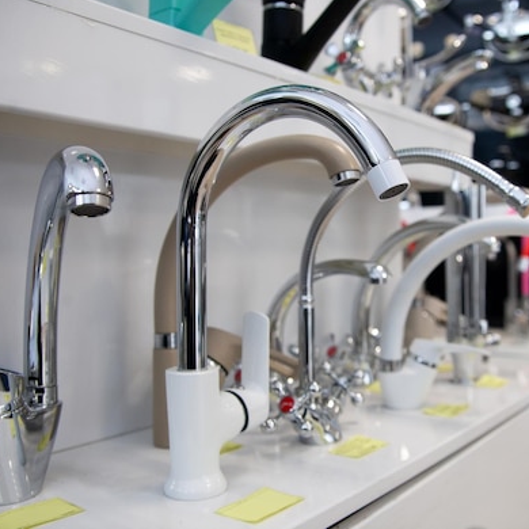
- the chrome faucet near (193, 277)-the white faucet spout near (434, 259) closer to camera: The chrome faucet
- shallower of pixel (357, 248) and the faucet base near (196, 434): The faucet base near (196, 434)
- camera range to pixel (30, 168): 78.9 cm
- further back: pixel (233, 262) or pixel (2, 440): Pixel (233, 262)
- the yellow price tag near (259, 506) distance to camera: 64.8 cm
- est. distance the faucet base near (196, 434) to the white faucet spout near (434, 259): 35.5 cm
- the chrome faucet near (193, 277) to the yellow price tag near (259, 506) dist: 17.5 cm
